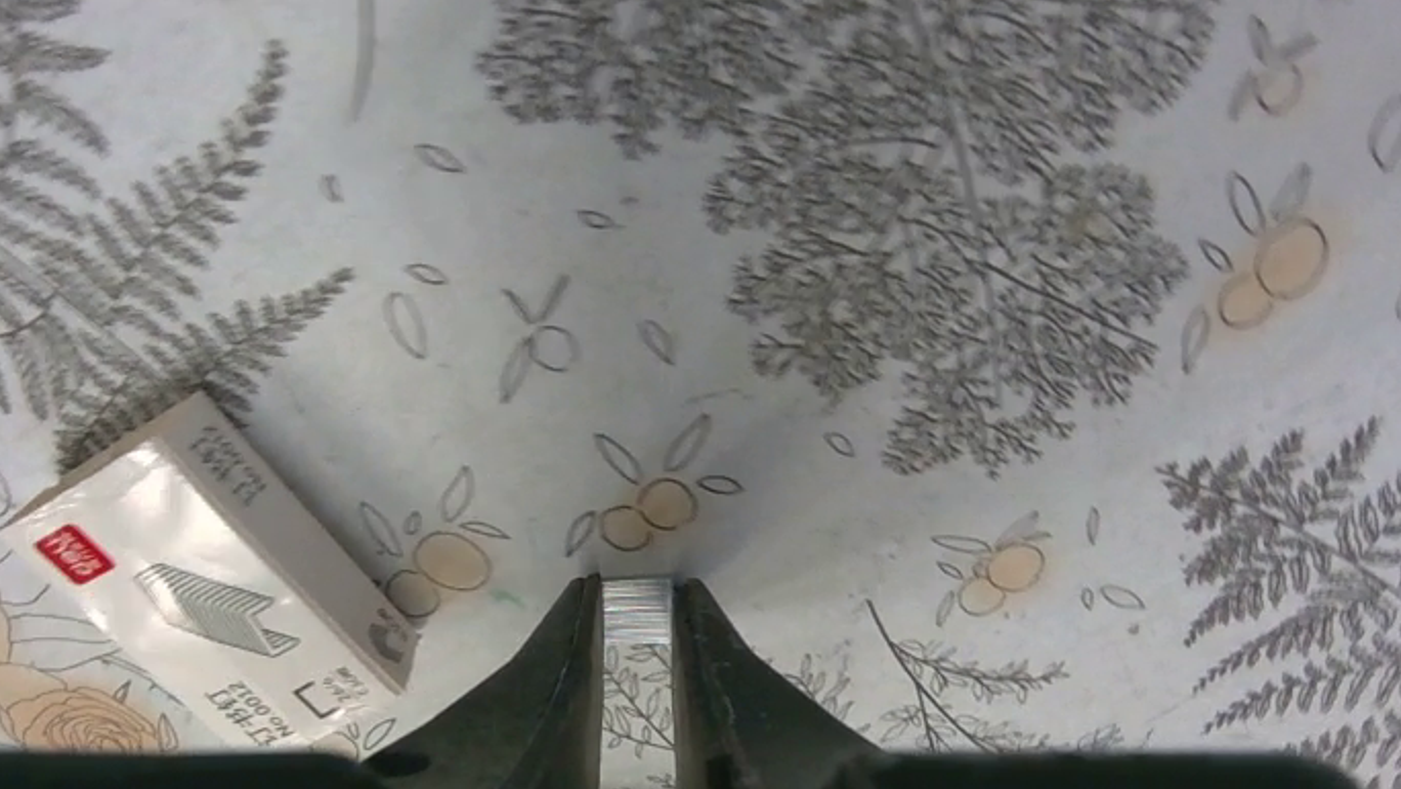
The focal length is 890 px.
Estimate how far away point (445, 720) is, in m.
0.088
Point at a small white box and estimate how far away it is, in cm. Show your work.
Position in the image: (209, 574)
Edge pixels: (98, 457), (335, 726)
Apparent size = √((335 − 98)² + (726 − 457)²) = 359 px
Real size ≈ 5.4 cm
Depth = focal length × real size ÷ apparent size = 890 × 5.4 ÷ 359 = 13.4 cm
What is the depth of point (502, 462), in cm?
13.7
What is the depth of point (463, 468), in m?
0.137
